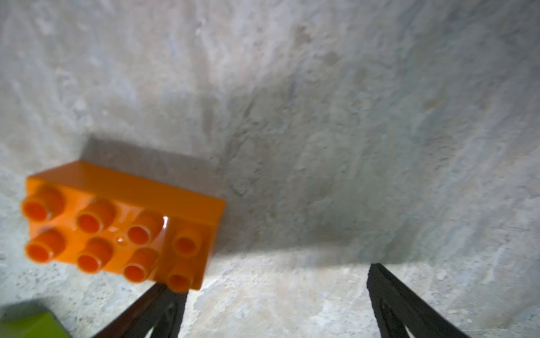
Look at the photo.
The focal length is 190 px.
- whats the distance gripper tips -> the orange brick seen at (115,222)
[1] 7.2 cm
[2] 11.1 cm
- 1
